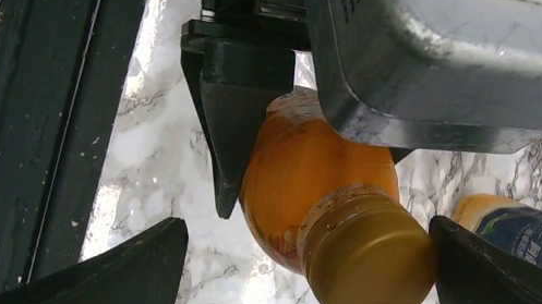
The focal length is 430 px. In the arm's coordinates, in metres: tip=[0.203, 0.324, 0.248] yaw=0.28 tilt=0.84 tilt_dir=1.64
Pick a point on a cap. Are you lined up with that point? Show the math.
Cap: pixel (366, 253)
Where the gripper would land if it went straight down: (304, 227)
Error right in the picture ≈ 0.011 m
Error up in the picture ≈ -0.002 m
Picture right, in the arm's axes = (cos(yaw), sin(yaw)) = (cos(0.28), sin(0.28)) = (0.961, 0.276)
Picture up, in the arm's axes = (-sin(yaw), cos(yaw)) = (-0.276, 0.961)
Move = error right * picture right + error up * picture up = 0.011 * (0.961, 0.276) + (-0.002) * (-0.276, 0.961) = (0.011, 0.001) m
Goal = tip + move = (0.203, 0.324) + (0.011, 0.001) = (0.214, 0.325) m
Distance to move = sqrt(0.011^2 + 0.001^2) = 0.011 m
Lined up (within 0.02 m)? 0.011 < 0.02, so yes
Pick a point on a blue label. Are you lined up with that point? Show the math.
Blue label: pixel (541, 239)
Where the gripper would land if it went straight down: (304, 227)
Error right in the picture ≈ 0.191 m
Error up in the picture ≈ -0.039 m
Picture right, in the arm's axes = (cos(yaw), sin(yaw)) = (cos(0.28), sin(0.28)) = (0.961, 0.276)
Picture up, in the arm's axes = (-sin(yaw), cos(yaw)) = (-0.276, 0.961)
Move = error right * picture right + error up * picture up = 0.191 * (0.961, 0.276) + (-0.039) * (-0.276, 0.961) = (0.194, 0.015) m
Goal = tip + move = (0.203, 0.324) + (0.194, 0.015) = (0.397, 0.339) m
Distance to move = sqrt(0.194^2 + 0.015^2) = 0.195 m
Lined up (within 0.02 m)? 0.195 >= 0.02, so no
